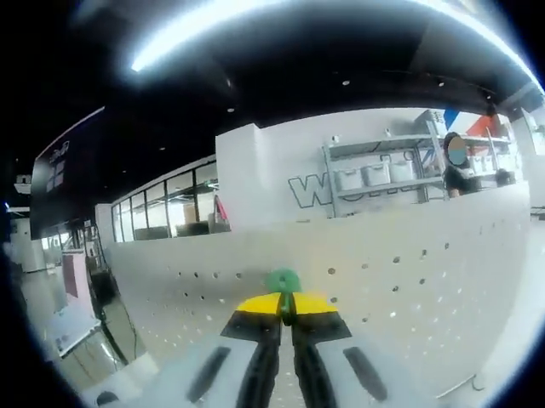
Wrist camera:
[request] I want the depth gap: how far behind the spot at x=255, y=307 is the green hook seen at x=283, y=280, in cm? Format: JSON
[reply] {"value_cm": 2.7}
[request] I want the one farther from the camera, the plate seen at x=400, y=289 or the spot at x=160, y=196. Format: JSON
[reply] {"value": "spot at x=160, y=196"}
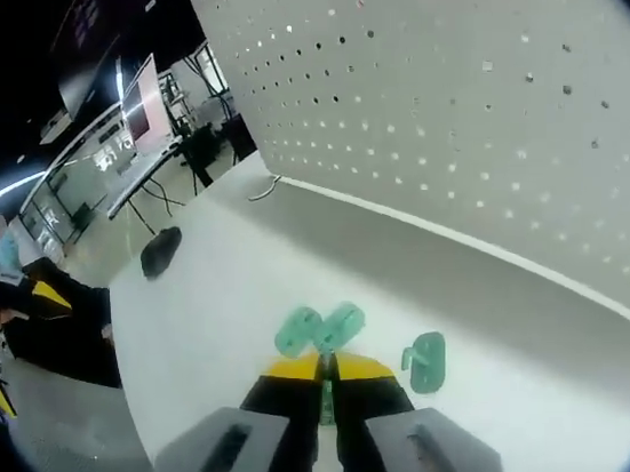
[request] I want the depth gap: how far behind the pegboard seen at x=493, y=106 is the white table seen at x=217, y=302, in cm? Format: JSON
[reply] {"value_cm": 14.1}
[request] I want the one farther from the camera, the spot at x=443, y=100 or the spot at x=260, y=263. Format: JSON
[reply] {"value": "spot at x=260, y=263"}
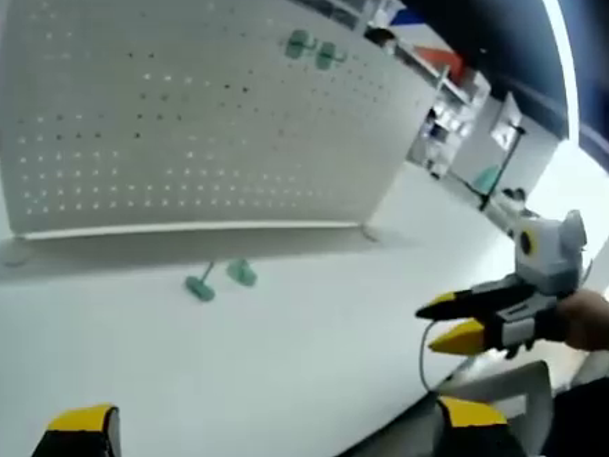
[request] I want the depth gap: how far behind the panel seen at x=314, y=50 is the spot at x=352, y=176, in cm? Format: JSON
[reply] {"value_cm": 21.0}
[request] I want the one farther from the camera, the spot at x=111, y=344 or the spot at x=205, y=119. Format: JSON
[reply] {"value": "spot at x=205, y=119"}
